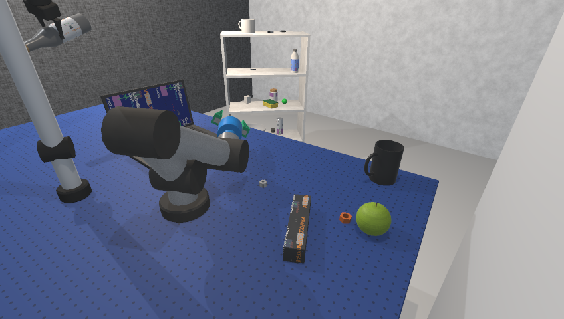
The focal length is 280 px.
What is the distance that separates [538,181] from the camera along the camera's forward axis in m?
0.416

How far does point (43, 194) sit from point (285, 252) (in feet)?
2.283

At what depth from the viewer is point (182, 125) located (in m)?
1.148

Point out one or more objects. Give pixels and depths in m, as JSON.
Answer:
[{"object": "bottle", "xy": [52, 35], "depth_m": 0.886}, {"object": "mug", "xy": [384, 162], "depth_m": 0.790}, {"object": "nut", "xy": [345, 218], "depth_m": 0.675}, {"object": "box", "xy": [297, 229], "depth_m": 0.601}]

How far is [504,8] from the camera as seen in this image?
2.138m

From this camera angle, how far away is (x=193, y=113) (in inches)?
52.53

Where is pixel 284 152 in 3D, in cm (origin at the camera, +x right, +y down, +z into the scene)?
(1.1, -2.5, 100.0)

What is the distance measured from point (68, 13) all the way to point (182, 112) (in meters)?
1.892

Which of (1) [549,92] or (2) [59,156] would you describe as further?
(2) [59,156]

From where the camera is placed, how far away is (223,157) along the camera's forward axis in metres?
0.702

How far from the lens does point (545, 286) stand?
29.8 centimetres

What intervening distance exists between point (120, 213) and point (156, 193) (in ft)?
0.342

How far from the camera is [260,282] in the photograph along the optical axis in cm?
53.1

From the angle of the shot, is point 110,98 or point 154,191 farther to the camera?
point 110,98

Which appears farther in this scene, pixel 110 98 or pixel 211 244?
pixel 110 98

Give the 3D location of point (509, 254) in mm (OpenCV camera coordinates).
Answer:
(355, 148, 436)

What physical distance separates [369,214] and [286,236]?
0.190 metres

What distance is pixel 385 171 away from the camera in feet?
2.626
